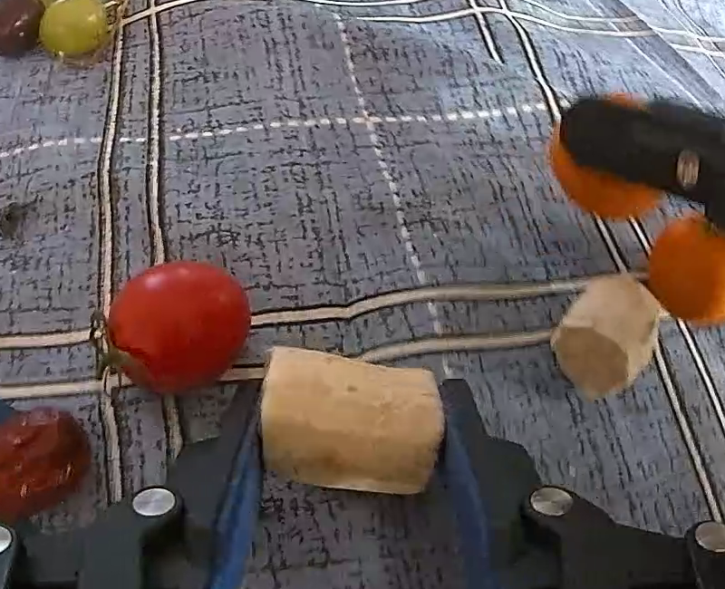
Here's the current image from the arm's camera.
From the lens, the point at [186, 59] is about 18 cm away.
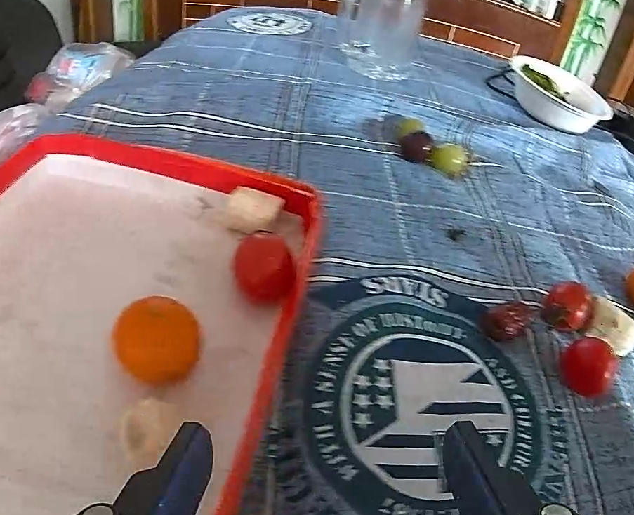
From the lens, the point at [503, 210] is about 31 cm away.
